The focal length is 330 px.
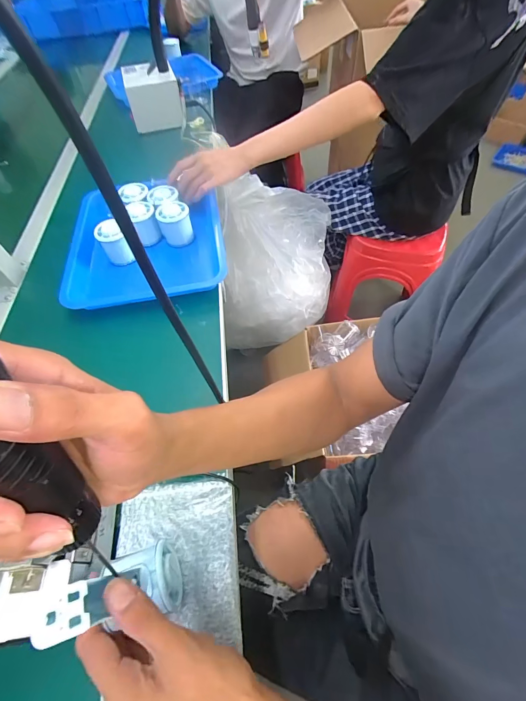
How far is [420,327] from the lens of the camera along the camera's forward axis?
268 mm

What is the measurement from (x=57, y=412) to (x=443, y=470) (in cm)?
26.0

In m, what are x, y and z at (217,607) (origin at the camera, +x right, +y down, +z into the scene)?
(-0.042, 0.237, 0.306)

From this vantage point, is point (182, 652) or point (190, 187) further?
point (190, 187)

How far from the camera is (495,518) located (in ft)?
0.696

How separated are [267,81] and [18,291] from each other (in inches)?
53.07

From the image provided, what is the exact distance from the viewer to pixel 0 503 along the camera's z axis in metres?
0.134

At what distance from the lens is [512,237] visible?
0.207m

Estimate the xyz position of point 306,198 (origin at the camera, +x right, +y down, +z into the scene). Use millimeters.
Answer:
(118, -415, 906)

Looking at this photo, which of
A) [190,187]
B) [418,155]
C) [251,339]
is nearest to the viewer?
[190,187]

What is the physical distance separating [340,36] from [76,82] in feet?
4.549

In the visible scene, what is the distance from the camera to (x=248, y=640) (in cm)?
41.3

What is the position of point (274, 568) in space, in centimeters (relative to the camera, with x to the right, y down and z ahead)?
(1.5, 27.8, 42.2)

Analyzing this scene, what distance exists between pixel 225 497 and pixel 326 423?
14.0 cm

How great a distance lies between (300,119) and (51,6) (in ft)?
5.237

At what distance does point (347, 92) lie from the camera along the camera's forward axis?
54.7cm

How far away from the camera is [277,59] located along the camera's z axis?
129.6 centimetres

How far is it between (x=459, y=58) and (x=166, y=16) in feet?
4.197

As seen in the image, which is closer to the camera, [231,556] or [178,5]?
[231,556]

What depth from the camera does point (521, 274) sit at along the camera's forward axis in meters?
0.202

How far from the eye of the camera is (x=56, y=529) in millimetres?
148

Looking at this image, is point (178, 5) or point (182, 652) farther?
point (178, 5)

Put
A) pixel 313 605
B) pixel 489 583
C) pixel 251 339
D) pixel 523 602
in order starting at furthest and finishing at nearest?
1. pixel 251 339
2. pixel 313 605
3. pixel 489 583
4. pixel 523 602
